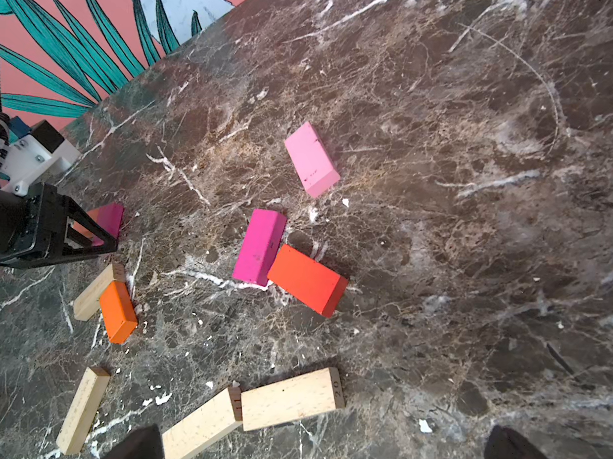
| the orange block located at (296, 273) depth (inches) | 10 |
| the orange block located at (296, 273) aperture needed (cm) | 3 |
